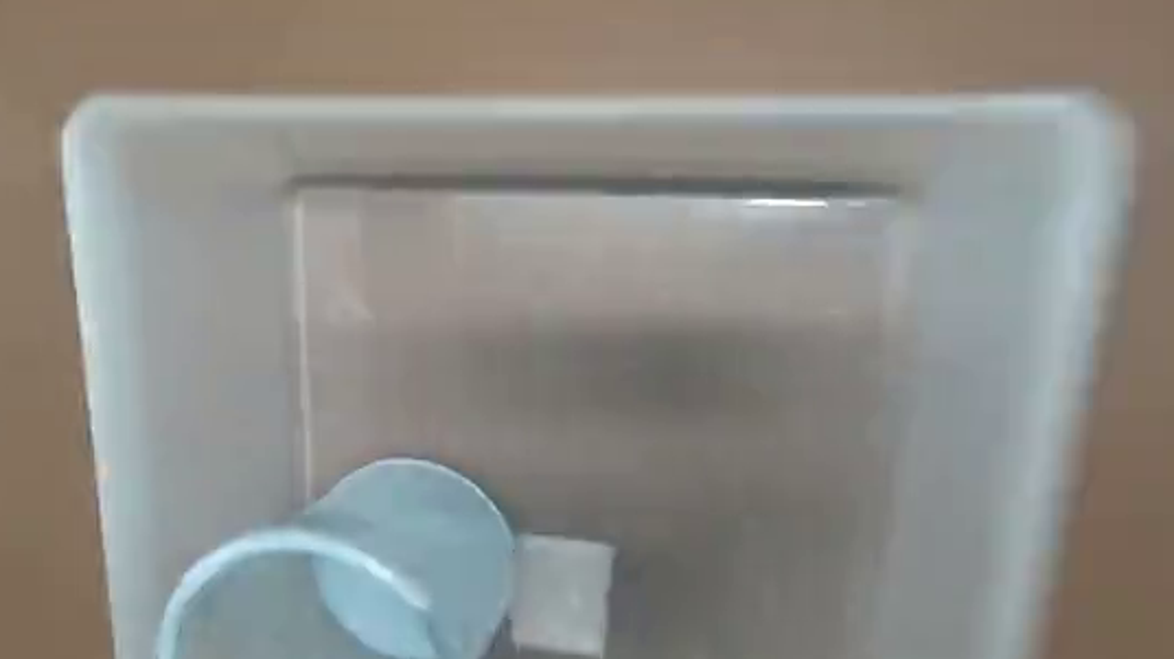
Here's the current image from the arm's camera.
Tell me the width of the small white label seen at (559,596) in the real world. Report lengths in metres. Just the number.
0.035
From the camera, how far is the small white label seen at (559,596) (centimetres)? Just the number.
32.1
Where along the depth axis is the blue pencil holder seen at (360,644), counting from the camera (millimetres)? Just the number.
338
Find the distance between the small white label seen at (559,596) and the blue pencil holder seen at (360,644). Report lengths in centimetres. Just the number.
8.4
